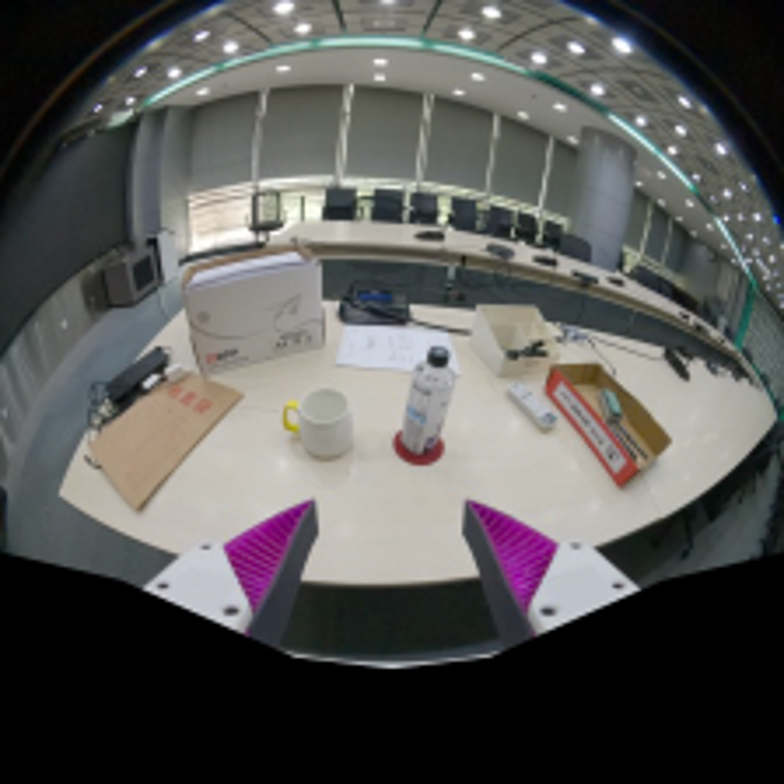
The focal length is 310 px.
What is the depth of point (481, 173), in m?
4.434
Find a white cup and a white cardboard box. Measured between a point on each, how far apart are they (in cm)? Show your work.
White cup: pixel (323, 425), depth ≈ 44.8 cm
White cardboard box: pixel (264, 302), depth ≈ 59.9 cm
Offset across the image ≈ 29.7 cm
Depth offset = 59.9 - 44.8 = 15.1 cm
Total distance = √(offset across the image² + depth offset²) = √(29.7² + 15.1²) = 33.3 cm
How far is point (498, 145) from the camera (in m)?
4.031
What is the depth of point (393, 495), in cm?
45.8
